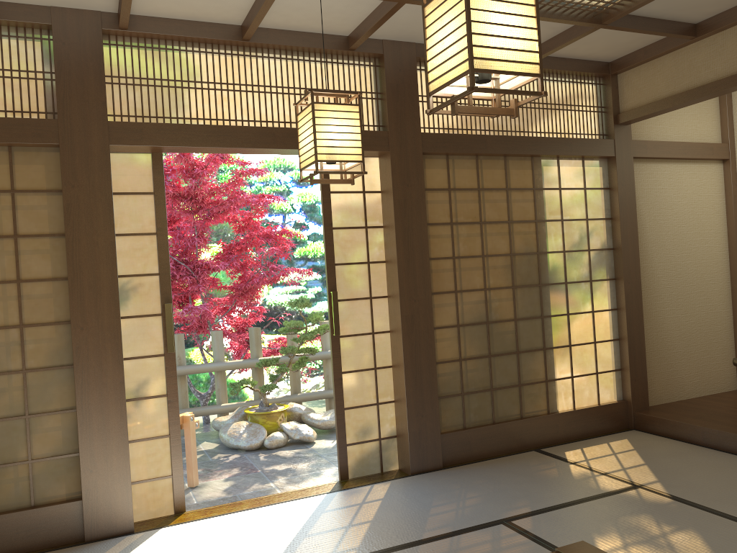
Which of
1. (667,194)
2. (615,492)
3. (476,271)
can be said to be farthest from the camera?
(667,194)

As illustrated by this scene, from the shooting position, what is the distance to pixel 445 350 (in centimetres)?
462

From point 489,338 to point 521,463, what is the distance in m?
0.91

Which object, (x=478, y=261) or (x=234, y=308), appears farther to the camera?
(x=234, y=308)

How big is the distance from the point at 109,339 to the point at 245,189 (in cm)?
706

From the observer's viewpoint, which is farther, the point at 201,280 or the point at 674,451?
the point at 201,280

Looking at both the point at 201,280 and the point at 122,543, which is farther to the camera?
the point at 201,280

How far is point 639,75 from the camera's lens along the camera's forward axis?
16.5 feet

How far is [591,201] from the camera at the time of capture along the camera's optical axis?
5205mm

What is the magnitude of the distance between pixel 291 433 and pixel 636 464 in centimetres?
292

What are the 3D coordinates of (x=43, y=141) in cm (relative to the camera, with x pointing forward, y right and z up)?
(353, -180, 75)

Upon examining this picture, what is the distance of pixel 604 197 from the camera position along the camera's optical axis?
5260 millimetres

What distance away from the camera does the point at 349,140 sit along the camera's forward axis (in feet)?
8.83

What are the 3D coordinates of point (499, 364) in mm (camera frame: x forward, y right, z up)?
(4801, 983, -663)

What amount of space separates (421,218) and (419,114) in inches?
28.7

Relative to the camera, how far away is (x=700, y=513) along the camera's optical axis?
3.40m

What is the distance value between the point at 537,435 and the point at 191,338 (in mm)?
6596

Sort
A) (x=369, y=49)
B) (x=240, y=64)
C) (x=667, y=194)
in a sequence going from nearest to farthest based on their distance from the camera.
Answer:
(x=240, y=64) → (x=369, y=49) → (x=667, y=194)

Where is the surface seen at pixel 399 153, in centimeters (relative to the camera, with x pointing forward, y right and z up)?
(441, 22, 85)

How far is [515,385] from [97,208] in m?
3.17

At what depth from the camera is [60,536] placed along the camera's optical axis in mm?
3544

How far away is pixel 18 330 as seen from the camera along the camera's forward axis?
11.6 feet

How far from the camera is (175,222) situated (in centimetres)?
732
